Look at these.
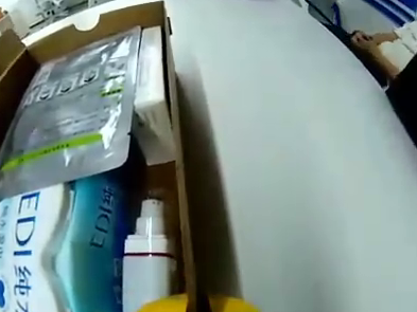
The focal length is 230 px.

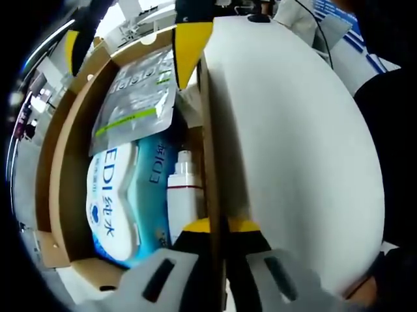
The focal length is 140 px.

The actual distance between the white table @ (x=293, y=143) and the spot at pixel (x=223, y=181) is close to 10cm.
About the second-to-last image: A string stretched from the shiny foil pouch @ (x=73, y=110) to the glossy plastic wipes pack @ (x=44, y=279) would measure 10cm.
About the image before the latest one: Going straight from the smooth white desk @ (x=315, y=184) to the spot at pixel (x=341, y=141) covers 7cm.
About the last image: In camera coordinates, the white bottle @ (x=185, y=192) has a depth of 11cm.
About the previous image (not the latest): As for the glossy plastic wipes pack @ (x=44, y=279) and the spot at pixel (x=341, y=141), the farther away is the spot at pixel (x=341, y=141).
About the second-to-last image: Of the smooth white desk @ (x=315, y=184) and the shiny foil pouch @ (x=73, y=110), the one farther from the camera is the smooth white desk.
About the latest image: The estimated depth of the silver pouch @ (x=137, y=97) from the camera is 11cm.
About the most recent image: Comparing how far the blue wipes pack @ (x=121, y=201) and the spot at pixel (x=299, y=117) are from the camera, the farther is the spot at pixel (x=299, y=117).
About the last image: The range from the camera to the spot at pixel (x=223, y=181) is 15cm.
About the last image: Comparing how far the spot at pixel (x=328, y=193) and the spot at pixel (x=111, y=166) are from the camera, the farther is the spot at pixel (x=328, y=193).
